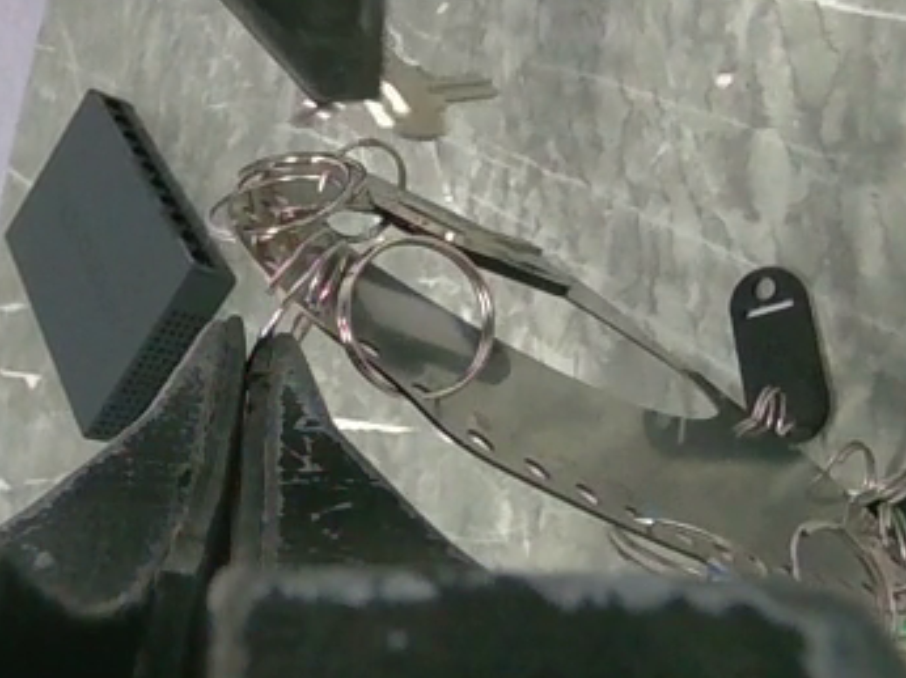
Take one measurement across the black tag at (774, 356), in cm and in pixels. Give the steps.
Physical span ≈ 2.1 cm
Edge pixels: (739, 363), (821, 347)
Apparent span = √((821 - 739)² + (363 - 347)²) = 84 px
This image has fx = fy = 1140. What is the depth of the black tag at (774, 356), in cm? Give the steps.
Distance from the camera = focal length × physical span / apparent span = 1140 × 2.1 / 84 = 28.5 cm
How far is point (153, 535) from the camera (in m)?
0.082
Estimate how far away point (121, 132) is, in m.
0.561
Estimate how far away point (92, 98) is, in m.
0.592
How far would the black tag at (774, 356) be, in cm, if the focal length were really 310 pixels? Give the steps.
Distance from the camera = focal length × physical span / apparent span = 310 × 2.1 / 84 = 7.8 cm
